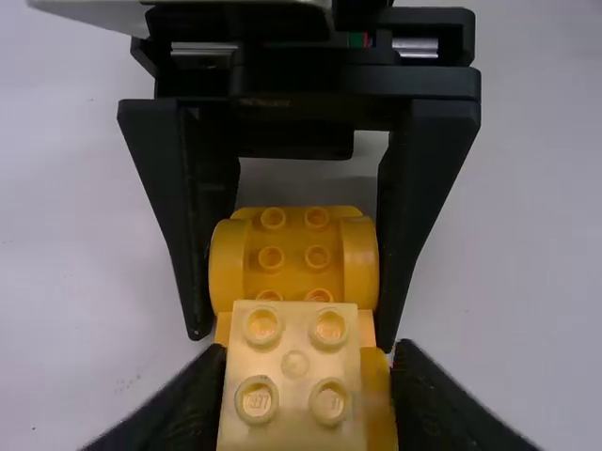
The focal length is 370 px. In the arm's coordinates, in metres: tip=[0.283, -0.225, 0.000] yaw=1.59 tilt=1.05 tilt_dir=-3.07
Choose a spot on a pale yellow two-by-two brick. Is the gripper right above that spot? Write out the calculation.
Pale yellow two-by-two brick: at (296, 365)
Spot straight below the gripper: (310, 362)
Error right in the picture ~ -0.003 m
Error up in the picture ~ -0.002 m
Picture right, in the arm's axes = (cos(yaw), sin(yaw)) = (cos(1.59), sin(1.59)) = (-0.019, 1.000)
Picture up, in the arm's axes = (-sin(yaw), cos(yaw)) = (-1.000, -0.019)
Move = error right * picture right + error up * picture up = -0.003 * (-0.019, 1.000) + (-0.002) * (-1.000, -0.019) = (0.002, -0.003) m
Target = tip + move = (0.283, -0.225) + (0.002, -0.003) = (0.285, -0.228) m
Distance to move = sqrt(0.002**2 + (-0.003)**2) = 0.004 m
Lined up (within 0.02 m)? 0.004 < 0.02, so yes
